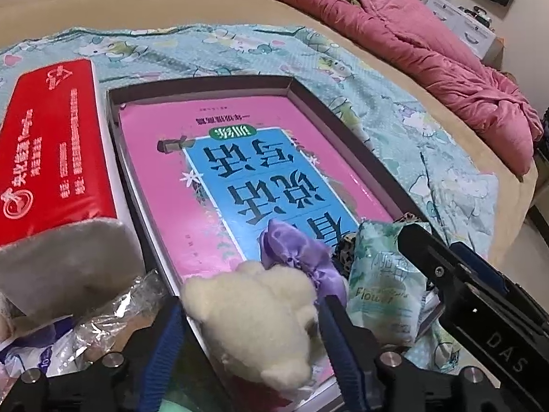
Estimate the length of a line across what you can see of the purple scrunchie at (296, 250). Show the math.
True size ≈ 5.3 cm
Opposite edges: (260, 234), (346, 285)
Size in the image = √((346 - 260)² + (285 - 234)²) = 100 px
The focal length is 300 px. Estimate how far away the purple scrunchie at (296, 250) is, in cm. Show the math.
Distance from the camera = focal length · true size / size in the image = 300 · 5.3 / 100 = 15.9 cm
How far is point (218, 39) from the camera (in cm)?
43.6
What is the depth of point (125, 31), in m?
0.387
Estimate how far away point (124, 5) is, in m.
0.487
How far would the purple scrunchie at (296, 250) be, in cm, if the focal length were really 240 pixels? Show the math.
Distance from the camera = focal length · true size / size in the image = 240 · 5.3 / 100 = 12.7 cm
